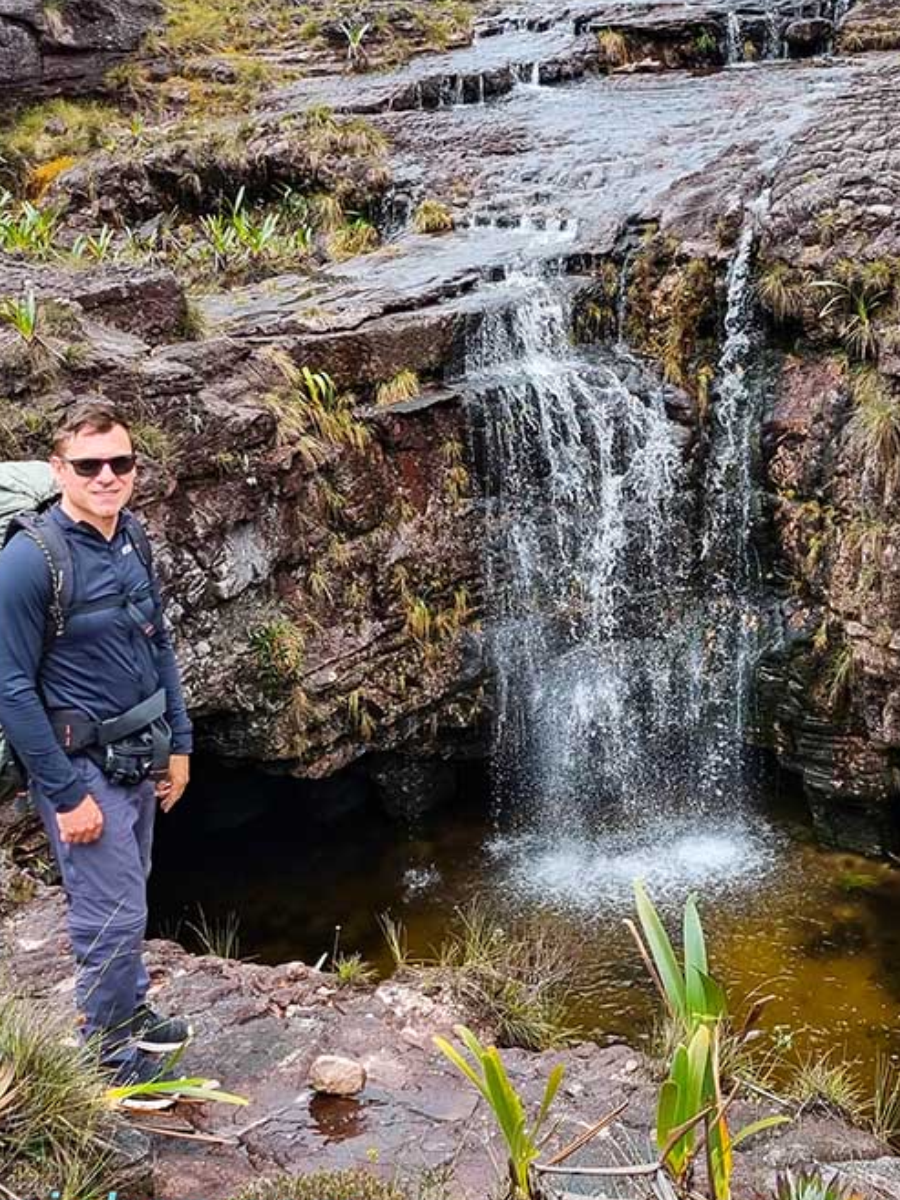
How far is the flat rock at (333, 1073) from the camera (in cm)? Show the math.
Edges: (307, 1076), (367, 1076)
True size ~ 21.0 cm
Size in the image = 367 - 307 = 60 px
Focal length ~ 1180 px
Depth = focal length * true size / size in the image = 1180 * 21.0 / 60 = 413.0 cm
